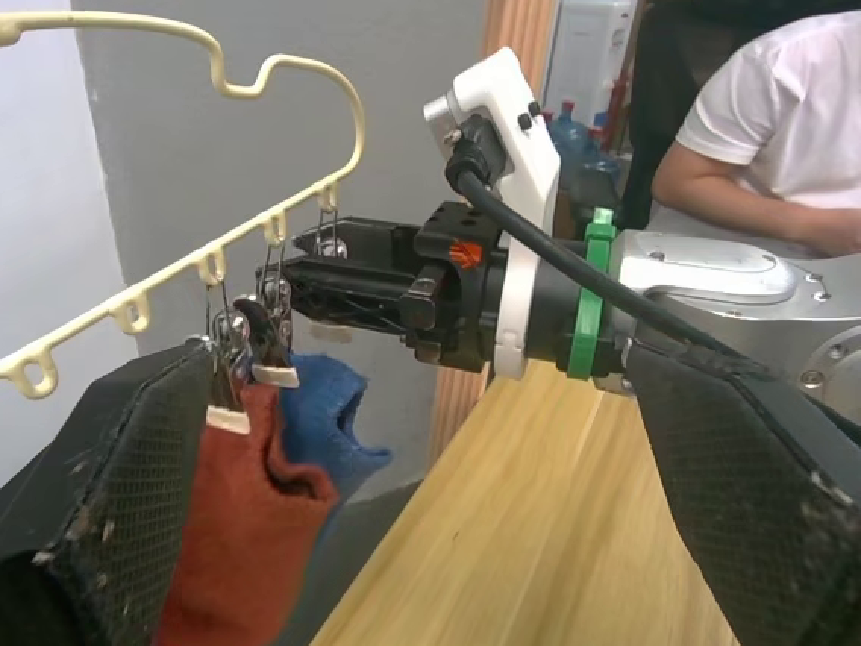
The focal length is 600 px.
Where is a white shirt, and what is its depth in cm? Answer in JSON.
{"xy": [778, 114], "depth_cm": 87.7}
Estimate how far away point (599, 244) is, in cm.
22.0
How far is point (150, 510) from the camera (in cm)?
7.3
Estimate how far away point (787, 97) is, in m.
0.866
